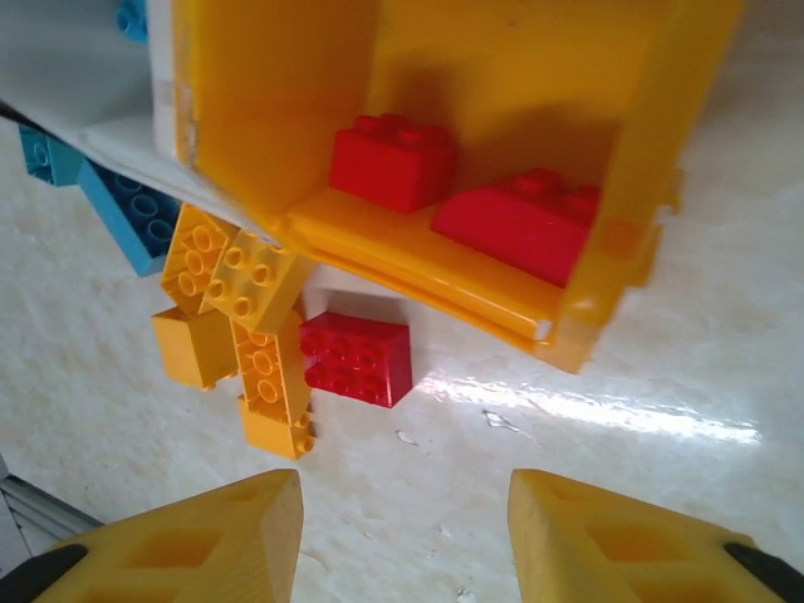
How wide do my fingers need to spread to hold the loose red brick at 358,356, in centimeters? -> 3.6
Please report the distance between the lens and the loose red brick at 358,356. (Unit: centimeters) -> 20.9
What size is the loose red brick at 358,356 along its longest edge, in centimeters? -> 5.1
